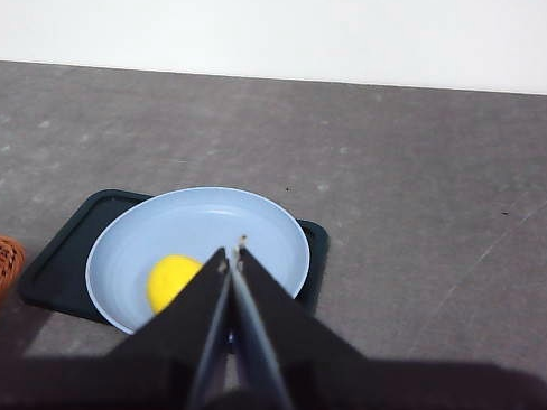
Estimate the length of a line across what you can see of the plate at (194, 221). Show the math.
Physical size ≈ 19.9 cm
Opposite edges: (85, 277), (301, 228)
Size in pixels = sqrt((301 - 85)^2 + (277 - 228)^2) = 221 px
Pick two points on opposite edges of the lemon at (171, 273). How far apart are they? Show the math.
Physical size ≈ 4.3 cm
Opposite edges: (149, 298), (187, 257)
Size in pixels = sqrt((187 - 149)^2 + (298 - 257)^2) = 56 px
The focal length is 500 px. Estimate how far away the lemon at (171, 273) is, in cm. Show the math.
Depth = focal length * physical size / size in pixels = 500 * 4.3 / 56 = 38.4 cm
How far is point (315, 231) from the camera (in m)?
0.510
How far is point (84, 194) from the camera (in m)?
0.590
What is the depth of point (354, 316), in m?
0.431
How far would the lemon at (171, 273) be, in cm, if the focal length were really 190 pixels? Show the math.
Depth = focal length * physical size / size in pixels = 190 * 4.3 / 56 = 14.6 cm
